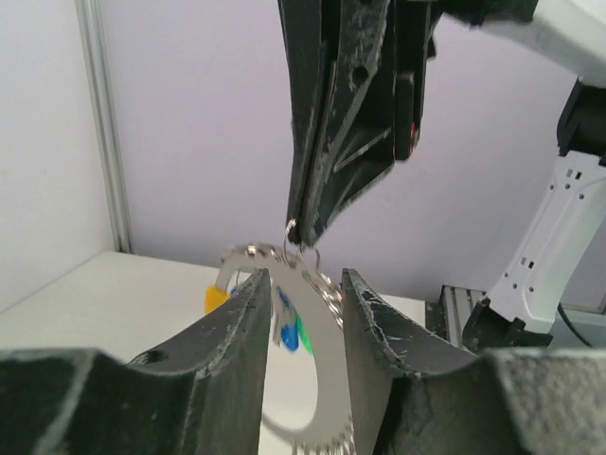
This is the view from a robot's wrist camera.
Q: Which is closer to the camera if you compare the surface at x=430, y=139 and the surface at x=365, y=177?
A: The surface at x=365, y=177
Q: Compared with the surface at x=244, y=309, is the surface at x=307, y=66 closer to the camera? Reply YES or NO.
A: NO
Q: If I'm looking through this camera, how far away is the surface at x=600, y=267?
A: 71.2 cm
